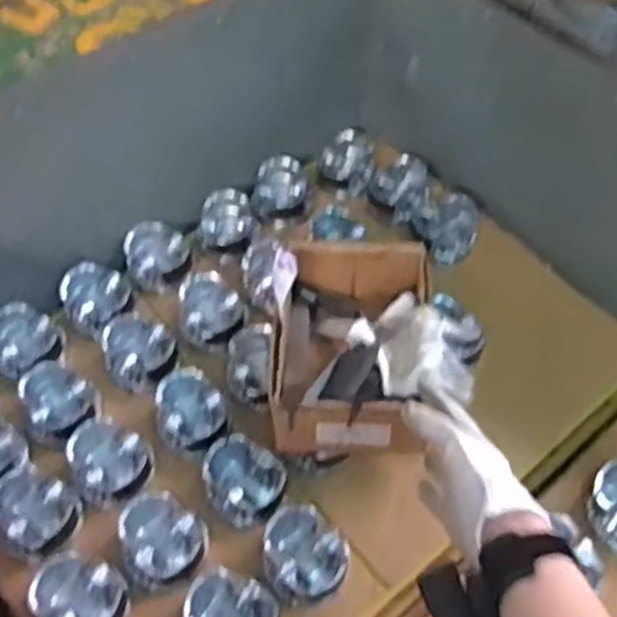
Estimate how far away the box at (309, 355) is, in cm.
79.2
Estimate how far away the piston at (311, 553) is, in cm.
76.0
